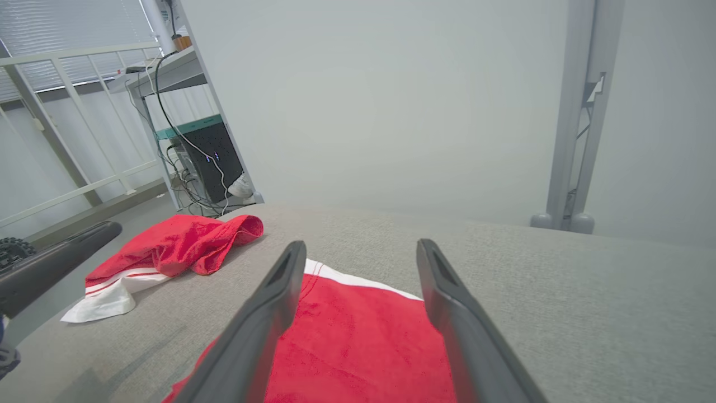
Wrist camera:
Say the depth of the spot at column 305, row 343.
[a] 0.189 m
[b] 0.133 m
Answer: [a] 0.189 m
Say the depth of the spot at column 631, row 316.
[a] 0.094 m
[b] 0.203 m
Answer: [b] 0.203 m
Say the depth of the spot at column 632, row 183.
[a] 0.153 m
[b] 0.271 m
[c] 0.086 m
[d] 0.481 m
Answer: [d] 0.481 m
